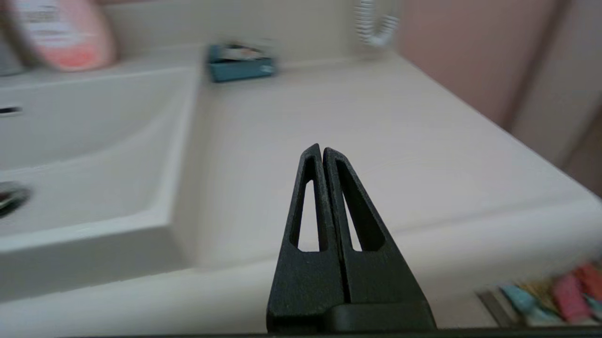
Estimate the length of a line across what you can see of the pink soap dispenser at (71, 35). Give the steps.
Physical size ≈ 12.4 cm
Edges: (24, 35), (112, 35)
Size in the image = 112 - 24 = 88 px
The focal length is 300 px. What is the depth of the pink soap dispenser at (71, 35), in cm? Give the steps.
Depth = focal length * physical size / size in the image = 300 * 12.4 / 88 = 42.3 cm
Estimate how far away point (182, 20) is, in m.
0.522
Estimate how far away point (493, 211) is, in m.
0.278
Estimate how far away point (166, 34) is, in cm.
52.9
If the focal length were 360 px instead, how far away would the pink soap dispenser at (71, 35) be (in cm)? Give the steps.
Depth = focal length * physical size / size in the image = 360 * 12.4 / 88 = 50.7 cm
